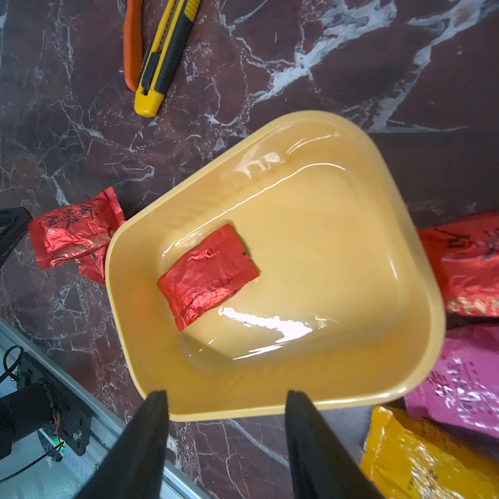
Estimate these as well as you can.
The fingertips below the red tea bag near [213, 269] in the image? yes
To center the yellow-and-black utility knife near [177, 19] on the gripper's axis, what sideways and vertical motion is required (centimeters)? left: 4.7 centimeters; up: 14.8 centimeters
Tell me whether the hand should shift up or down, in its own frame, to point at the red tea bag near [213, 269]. down
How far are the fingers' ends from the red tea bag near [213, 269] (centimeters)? about 16.4 centimeters
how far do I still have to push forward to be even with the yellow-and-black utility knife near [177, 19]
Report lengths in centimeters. about 26.5 centimeters
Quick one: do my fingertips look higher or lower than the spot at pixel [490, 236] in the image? lower
